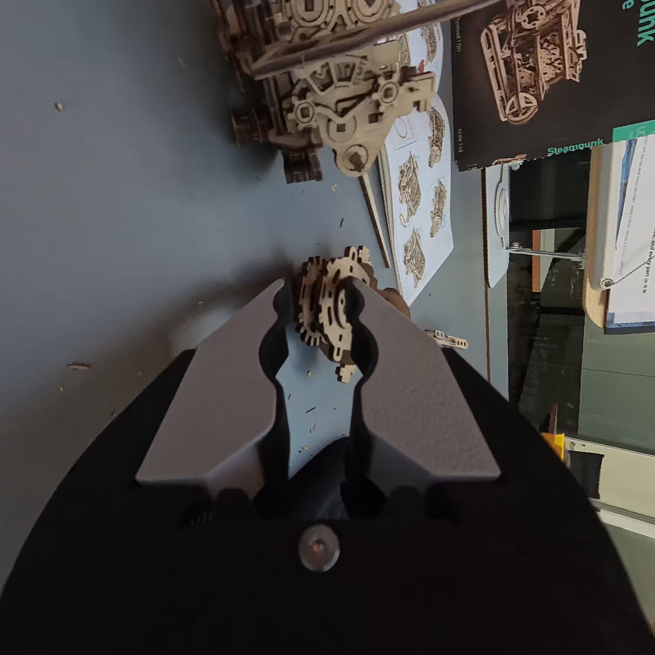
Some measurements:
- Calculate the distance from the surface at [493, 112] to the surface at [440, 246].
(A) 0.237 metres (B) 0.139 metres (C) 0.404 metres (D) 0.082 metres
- (B)
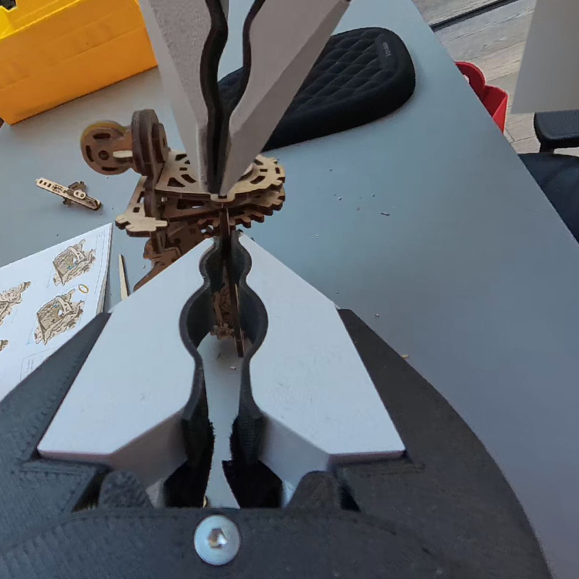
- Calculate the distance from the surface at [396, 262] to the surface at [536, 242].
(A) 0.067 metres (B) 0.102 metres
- (A)
